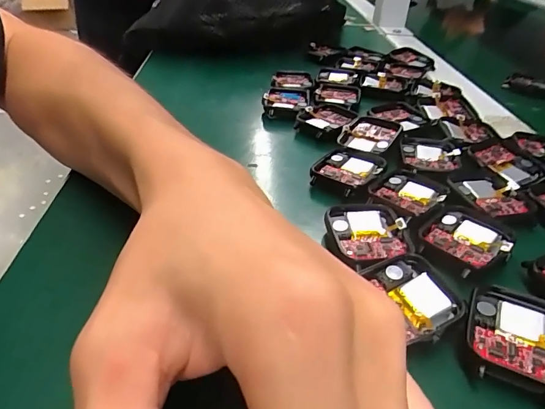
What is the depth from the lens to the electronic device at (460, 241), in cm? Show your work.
Opposite edges: (425, 221), (508, 256)
Physical span parallel to the image plane ≈ 4.4 cm
Span in the image = √((508 − 425)² + (256 − 221)²) = 90 px
Focal length ≈ 420 px
Distance = focal length × physical span ÷ span in the image = 420 × 4.4 ÷ 90 = 20.5 cm
